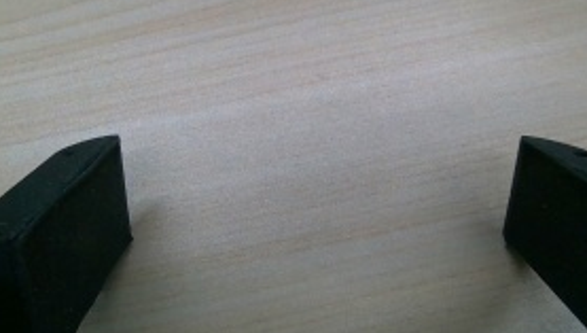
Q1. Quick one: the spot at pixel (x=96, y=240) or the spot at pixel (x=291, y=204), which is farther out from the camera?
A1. the spot at pixel (x=291, y=204)

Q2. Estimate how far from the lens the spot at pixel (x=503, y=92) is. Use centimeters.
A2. 14.6 centimeters

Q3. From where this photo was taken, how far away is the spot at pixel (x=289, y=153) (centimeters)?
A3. 13.7 centimeters

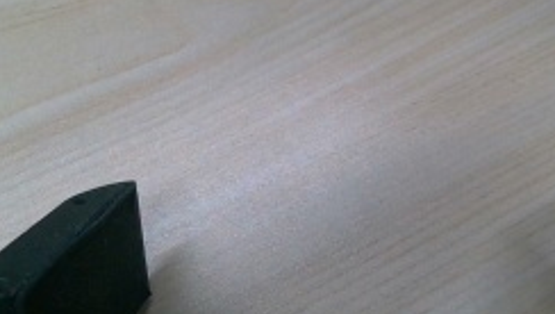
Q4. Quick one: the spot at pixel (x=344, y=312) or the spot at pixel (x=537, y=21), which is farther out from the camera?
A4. the spot at pixel (x=537, y=21)

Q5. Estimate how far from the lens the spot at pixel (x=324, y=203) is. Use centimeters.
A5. 13.1 centimeters

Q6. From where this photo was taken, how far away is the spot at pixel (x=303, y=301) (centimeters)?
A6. 12.0 centimeters

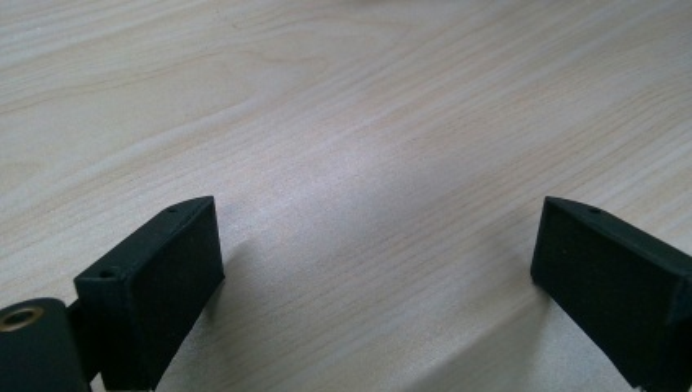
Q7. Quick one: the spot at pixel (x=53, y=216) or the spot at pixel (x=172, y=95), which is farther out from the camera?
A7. the spot at pixel (x=172, y=95)

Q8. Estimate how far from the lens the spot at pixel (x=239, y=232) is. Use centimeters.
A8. 12.2 centimeters

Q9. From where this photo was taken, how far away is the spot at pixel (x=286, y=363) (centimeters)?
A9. 10.6 centimeters

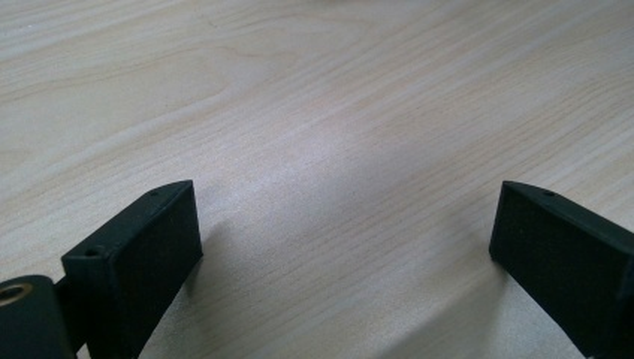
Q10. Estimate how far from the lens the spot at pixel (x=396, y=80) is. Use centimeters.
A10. 14.8 centimeters

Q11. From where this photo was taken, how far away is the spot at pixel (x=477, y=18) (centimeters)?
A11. 16.8 centimeters

